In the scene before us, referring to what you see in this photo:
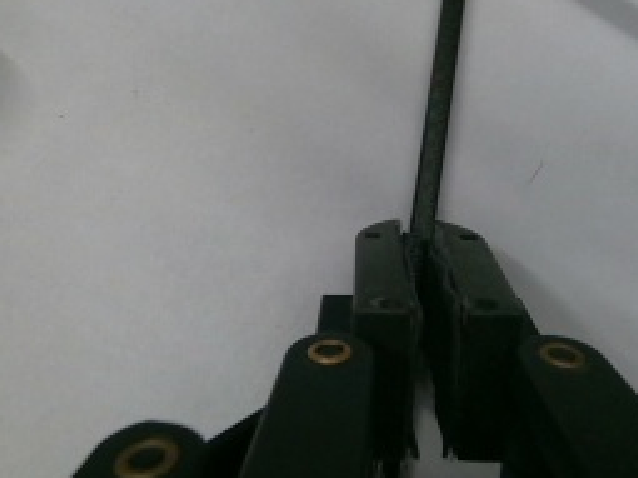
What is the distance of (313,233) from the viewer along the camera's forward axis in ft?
0.38

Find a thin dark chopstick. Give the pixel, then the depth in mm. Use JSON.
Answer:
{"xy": [436, 88], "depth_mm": 122}

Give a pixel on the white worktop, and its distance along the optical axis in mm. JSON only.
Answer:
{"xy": [141, 211], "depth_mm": 120}

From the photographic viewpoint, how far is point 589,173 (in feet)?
0.38

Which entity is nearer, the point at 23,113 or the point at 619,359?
the point at 619,359

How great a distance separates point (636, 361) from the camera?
0.10 m

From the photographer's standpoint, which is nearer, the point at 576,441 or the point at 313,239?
the point at 576,441

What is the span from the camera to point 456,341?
74 millimetres

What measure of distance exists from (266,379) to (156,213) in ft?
0.14

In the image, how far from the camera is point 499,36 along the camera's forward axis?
0.414ft

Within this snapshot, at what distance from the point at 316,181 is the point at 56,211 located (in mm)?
57

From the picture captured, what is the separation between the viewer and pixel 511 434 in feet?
0.23

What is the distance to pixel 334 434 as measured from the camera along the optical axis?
0.06 metres

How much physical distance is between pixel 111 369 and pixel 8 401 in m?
0.02

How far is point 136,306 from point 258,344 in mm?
27

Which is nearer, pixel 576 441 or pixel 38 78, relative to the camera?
pixel 576 441

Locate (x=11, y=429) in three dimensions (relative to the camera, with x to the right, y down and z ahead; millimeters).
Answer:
(-59, 36, 109)

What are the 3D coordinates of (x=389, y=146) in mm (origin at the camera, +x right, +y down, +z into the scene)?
(16, -21, 120)

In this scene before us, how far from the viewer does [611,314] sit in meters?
0.11
